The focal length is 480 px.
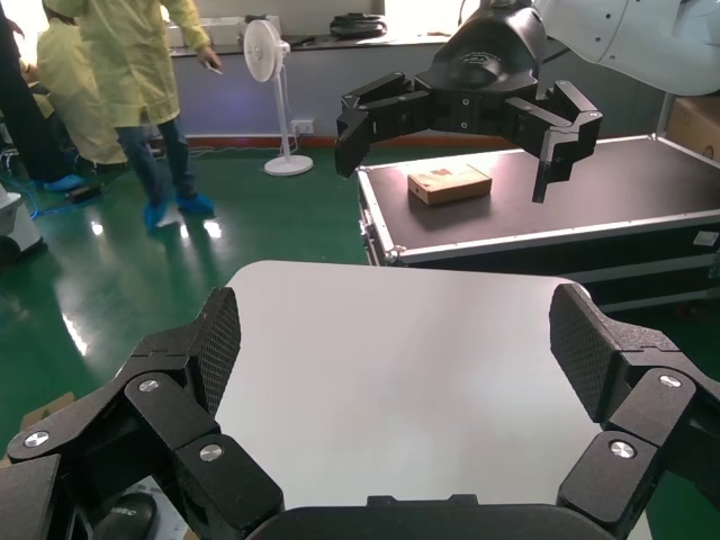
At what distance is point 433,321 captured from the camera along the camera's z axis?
0.559 m

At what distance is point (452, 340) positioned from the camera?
53.5 cm

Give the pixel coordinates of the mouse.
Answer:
(125, 515)

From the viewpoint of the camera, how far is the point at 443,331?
1.790ft

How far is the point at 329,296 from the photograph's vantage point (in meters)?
0.595

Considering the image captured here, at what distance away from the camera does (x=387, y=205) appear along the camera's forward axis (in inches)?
70.41

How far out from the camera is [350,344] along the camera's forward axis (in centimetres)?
53.6

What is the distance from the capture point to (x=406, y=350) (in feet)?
1.729

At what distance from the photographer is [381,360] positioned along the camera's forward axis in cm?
51.8
